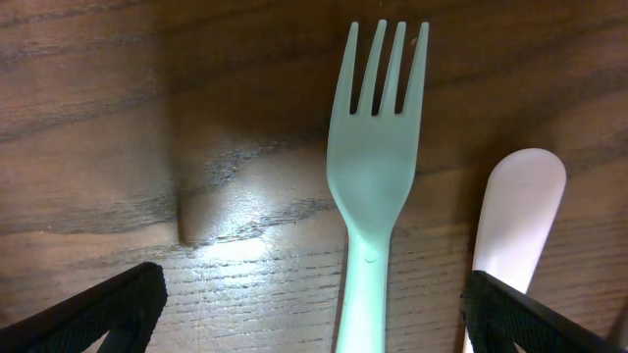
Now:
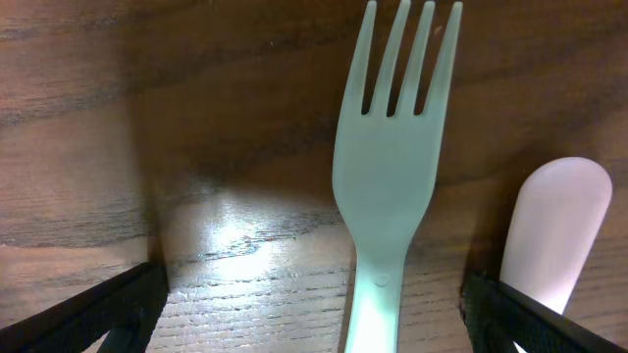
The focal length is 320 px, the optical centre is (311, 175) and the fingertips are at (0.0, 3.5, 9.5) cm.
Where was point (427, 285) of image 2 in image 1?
[412, 263]
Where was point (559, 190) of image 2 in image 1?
[522, 178]
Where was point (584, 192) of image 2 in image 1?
[543, 179]
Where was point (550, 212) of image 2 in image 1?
[515, 197]
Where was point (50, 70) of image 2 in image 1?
[84, 80]
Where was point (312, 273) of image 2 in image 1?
[311, 253]
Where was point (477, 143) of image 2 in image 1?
[450, 138]
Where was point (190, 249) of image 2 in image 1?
[204, 234]
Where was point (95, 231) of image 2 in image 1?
[121, 219]
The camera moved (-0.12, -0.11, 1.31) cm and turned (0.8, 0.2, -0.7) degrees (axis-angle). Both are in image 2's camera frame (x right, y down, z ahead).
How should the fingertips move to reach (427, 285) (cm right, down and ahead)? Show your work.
In image 1: (412, 263)
Lens distortion: small
Without the rotation = (412, 263) rotated by (-0.8, -0.2, 0.7) degrees = (410, 269)
Parallax in x = 410 - 427 = -17 px
Pixels from centre = 410 - 311 = 99 px
Depth = (focal length * move right - pixels from centre * move ahead) / parallax = (320 * (-0.12) - 99 * 1.31) / (-17) = (-38.4 - 129.69) / (-17) = -168.09 / (-17) = 9.9 cm
Right of the camera = (x - centre x) * depth / focal length = (427 - 311) * 9.9 / 320 = 3.6 cm
Down from the camera = (y - centre y) * depth / focal length = (285 - 175) * 9.9 / 320 = 3.4 cm
Offset = (right, down, depth) - fingertips = (3.6, 3.4, 9.9) - (0.0, 3.5, 9.5) = (3.6, -0.1, 0.4) cm
Between the fingers? maybe
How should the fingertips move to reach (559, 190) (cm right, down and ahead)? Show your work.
In image 1: (522, 178)
Lens distortion: small
Without the rotation = (522, 178) rotated by (-0.8, -0.2, 0.7) degrees = (520, 185)
Parallax in x = 520 - 559 = -39 px
Pixels from centre = 520 - 311 = 209 px
Depth = (focal length * move right - pixels from centre * move ahead) / parallax = (320 * (-0.12) - 209 * 1.31) / (-39) = (-38.4 - 273.79) / (-39) = -312.19 / (-39) = 8.0 cm
Right of the camera = (x - centre x) * depth / focal length = (559 - 311) * 8.0 / 320 = 6.2 cm
Down from the camera = (y - centre y) * depth / focal length = (190 - 175) * 8.0 / 320 = 0.4 cm
Offset = (right, down, depth) - fingertips = (6.2, 0.4, 8.0) - (0.0, 3.5, 9.5) = (6.2, -3.1, -1.5) cm
Between the fingers? no
